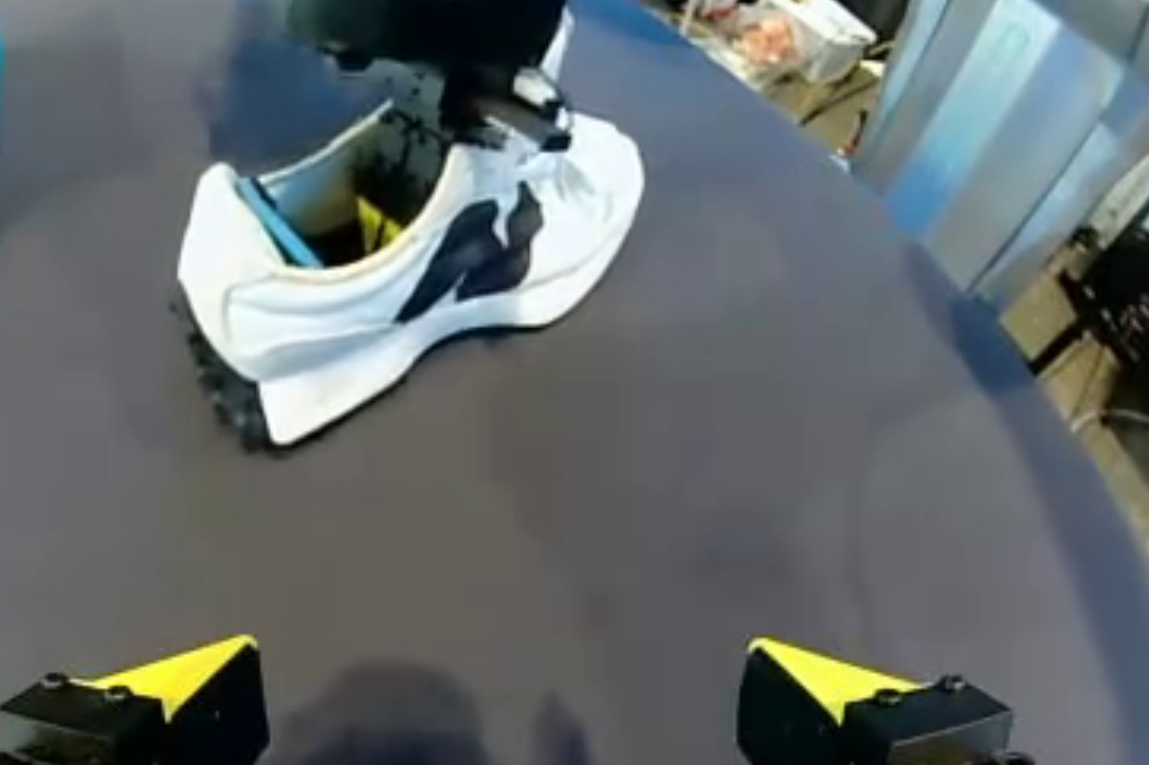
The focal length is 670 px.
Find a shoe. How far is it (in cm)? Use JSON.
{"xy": [299, 334], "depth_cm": 26.5}
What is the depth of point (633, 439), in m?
0.339
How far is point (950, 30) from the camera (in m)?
0.580
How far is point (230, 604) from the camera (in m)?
0.271
